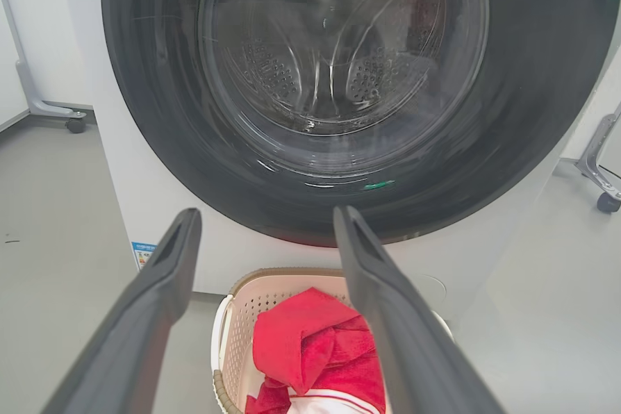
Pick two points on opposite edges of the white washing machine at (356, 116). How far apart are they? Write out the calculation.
True size ≈ 51.5 cm
Edge pixels: (97, 116), (576, 116)
Size in the image = 576 - 97 = 479 px
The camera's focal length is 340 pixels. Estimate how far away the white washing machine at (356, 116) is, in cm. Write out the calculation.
Distance = focal length * true size / size in the image = 340 * 51.5 / 479 = 36.6 cm
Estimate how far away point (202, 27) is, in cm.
36.8
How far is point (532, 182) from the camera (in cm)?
40.1
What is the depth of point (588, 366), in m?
0.53
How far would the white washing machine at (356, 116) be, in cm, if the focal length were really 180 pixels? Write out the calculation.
Distance = focal length * true size / size in the image = 180 * 51.5 / 479 = 19.4 cm
